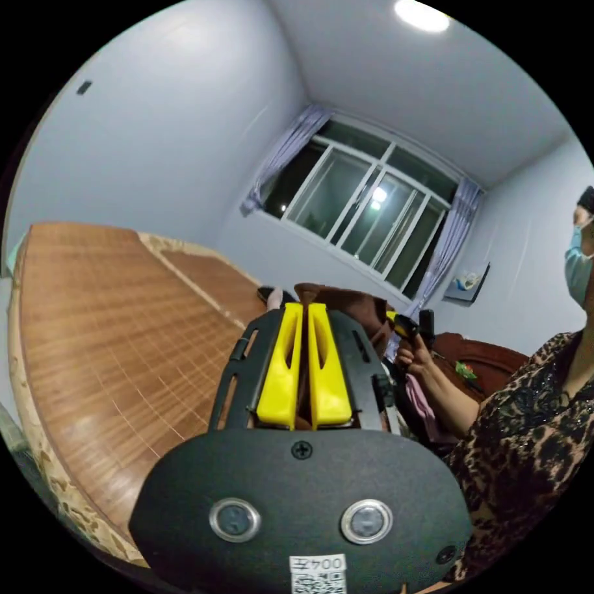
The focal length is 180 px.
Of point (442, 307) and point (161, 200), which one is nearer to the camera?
point (161, 200)

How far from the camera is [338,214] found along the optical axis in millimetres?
2586

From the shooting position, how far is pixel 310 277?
2632 millimetres

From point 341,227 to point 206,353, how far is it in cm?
254.8

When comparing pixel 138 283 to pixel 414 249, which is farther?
pixel 414 249

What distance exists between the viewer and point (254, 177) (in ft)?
8.52

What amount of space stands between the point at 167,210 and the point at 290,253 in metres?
1.78

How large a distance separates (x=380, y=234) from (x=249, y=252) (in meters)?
2.04

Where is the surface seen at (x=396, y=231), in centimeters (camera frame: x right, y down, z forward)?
(148.4, -100.0, 242.5)

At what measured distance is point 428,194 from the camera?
216.7cm

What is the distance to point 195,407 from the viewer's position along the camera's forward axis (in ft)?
1.24

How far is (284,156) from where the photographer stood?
2442 millimetres

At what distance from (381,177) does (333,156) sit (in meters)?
0.86

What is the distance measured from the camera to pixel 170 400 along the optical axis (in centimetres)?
34.7

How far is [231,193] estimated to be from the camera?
8.166 ft

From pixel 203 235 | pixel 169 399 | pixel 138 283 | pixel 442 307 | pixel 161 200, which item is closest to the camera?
pixel 169 399

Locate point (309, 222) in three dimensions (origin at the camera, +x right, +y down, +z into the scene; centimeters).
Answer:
(18.0, -114.6, 269.2)

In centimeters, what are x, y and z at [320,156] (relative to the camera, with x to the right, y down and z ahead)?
(37.5, -232.6, 251.6)

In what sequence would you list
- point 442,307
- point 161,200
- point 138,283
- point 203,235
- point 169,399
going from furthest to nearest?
point 203,235 > point 442,307 > point 161,200 > point 138,283 > point 169,399

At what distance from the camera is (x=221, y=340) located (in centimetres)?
69.4

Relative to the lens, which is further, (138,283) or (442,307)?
(442,307)

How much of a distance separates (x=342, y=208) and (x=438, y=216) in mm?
1571

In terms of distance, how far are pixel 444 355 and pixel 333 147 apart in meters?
3.35
